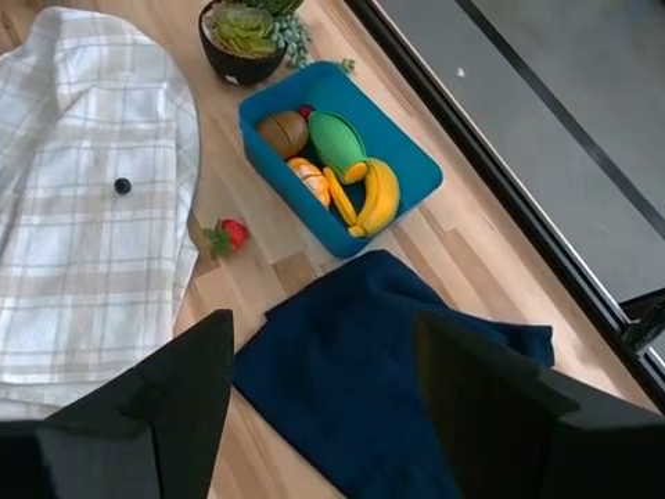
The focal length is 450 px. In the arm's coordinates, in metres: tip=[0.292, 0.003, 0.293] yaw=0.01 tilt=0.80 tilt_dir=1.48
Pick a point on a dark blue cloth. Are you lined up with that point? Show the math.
Dark blue cloth: pixel (389, 352)
Spot straight below the gripper: (262, 422)
Error right in the image ≈ 0.115 m
Error up in the image ≈ 0.060 m
Image right, in the arm's axes = (cos(yaw), sin(yaw)) = (cos(0.01), sin(0.01)) = (1.000, 0.010)
Image up, in the arm's axes = (-sin(yaw), cos(yaw)) = (-0.010, 1.000)
Move = error right × image right + error up × image up = 0.115 × (1.000, 0.010) + 0.060 × (-0.010, 1.000) = (0.114, 0.061) m
Goal = tip + move = (0.292, 0.003) + (0.114, 0.061) = (0.406, 0.064) m
Length of the move = √(0.114² + 0.061²) = 0.129 m
Lined up (within 0.02 m)? 0.129 ≥ 0.02, so no
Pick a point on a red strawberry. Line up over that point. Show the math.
Red strawberry: pixel (232, 234)
Spot straight below the gripper: (262, 422)
Error right in the image ≈ -0.034 m
Error up in the image ≈ 0.162 m
Image right, in the arm's axes = (cos(yaw), sin(yaw)) = (cos(0.01), sin(0.01)) = (1.000, 0.010)
Image up, in the arm's axes = (-sin(yaw), cos(yaw)) = (-0.010, 1.000)
Move = error right × image right + error up × image up = -0.034 × (1.000, 0.010) + 0.162 × (-0.010, 1.000) = (-0.036, 0.162) m
Goal = tip + move = (0.292, 0.003) + (-0.036, 0.162) = (0.256, 0.165) m
Length of the move = √((-0.036)² + 0.162²) = 0.166 m
Lined up before the move (within 0.02 m)? 0.166 ≥ 0.02, so no
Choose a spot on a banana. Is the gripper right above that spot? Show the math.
Banana: pixel (371, 194)
Spot straight below the gripper: (262, 422)
Error right in the image ≈ 0.105 m
Error up in the image ≈ 0.218 m
Image right, in the arm's axes = (cos(yaw), sin(yaw)) = (cos(0.01), sin(0.01)) = (1.000, 0.010)
Image up, in the arm's axes = (-sin(yaw), cos(yaw)) = (-0.010, 1.000)
Move = error right × image right + error up × image up = 0.105 × (1.000, 0.010) + 0.218 × (-0.010, 1.000) = (0.103, 0.219) m
Goal = tip + move = (0.292, 0.003) + (0.103, 0.219) = (0.395, 0.222) m
Length of the move = √(0.103² + 0.219²) = 0.242 m
Lined up (within 0.02 m)? 0.242 ≥ 0.02, so no
